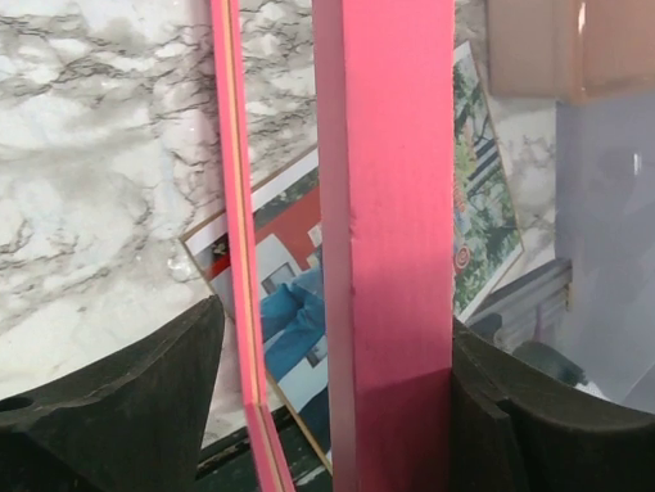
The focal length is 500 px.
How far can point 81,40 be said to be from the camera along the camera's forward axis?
0.326m

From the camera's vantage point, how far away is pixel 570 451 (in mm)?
49

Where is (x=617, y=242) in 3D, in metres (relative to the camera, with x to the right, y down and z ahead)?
(0.437, -0.006, 0.742)

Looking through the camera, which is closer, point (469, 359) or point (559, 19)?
point (469, 359)

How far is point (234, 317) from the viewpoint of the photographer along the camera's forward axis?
428mm

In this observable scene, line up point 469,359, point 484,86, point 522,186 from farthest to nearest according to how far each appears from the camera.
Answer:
1. point 522,186
2. point 484,86
3. point 469,359

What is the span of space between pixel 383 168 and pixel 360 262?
0.017 meters

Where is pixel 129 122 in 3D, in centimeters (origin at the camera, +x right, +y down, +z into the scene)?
(-13.8, -8.6, 35.2)

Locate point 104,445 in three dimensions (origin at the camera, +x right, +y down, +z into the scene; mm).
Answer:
(-32, 28, 71)

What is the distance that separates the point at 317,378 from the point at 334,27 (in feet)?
1.435

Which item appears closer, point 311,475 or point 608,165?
point 311,475

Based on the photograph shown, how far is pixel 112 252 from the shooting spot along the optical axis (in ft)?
1.173

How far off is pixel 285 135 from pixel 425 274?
0.360 m

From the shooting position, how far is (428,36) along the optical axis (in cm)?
8.7

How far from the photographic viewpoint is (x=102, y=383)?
0.279 feet

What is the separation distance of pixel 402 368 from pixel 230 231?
0.315 m

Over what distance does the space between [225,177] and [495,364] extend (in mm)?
325

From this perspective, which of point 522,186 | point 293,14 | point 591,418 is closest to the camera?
point 591,418

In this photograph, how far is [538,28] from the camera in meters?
0.532

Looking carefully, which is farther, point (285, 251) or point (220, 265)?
point (285, 251)

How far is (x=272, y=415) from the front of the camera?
470 mm

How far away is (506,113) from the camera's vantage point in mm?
642

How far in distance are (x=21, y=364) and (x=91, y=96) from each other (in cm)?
18.1
